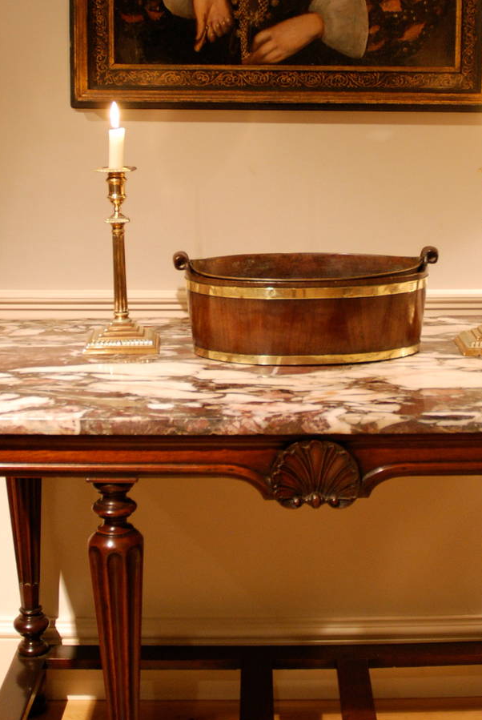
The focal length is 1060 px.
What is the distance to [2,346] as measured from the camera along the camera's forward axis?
1.93m

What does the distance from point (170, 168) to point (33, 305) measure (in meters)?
0.40

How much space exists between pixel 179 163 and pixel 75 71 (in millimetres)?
275

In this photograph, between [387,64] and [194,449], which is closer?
[194,449]

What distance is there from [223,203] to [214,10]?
15.3 inches

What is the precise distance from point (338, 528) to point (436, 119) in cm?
89

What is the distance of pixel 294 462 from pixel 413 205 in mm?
803

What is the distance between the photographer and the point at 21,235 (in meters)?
2.19

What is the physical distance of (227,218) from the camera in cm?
216

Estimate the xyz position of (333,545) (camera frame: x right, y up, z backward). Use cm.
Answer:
(20, -39, -229)

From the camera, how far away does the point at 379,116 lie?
211 centimetres

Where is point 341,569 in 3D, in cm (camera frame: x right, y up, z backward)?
(22, -44, -231)

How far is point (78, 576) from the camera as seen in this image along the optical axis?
2.34 meters

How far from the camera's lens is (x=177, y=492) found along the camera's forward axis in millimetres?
2289

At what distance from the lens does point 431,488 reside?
2.26 meters

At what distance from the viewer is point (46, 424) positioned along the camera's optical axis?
1533 mm

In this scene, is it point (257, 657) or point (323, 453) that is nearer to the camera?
point (323, 453)

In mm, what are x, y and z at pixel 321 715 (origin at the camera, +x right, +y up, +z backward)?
(171, -736, -2292)

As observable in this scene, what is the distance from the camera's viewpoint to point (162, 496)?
2292mm

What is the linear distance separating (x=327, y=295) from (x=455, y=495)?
0.79 meters

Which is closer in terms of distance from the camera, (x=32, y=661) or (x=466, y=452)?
(x=466, y=452)
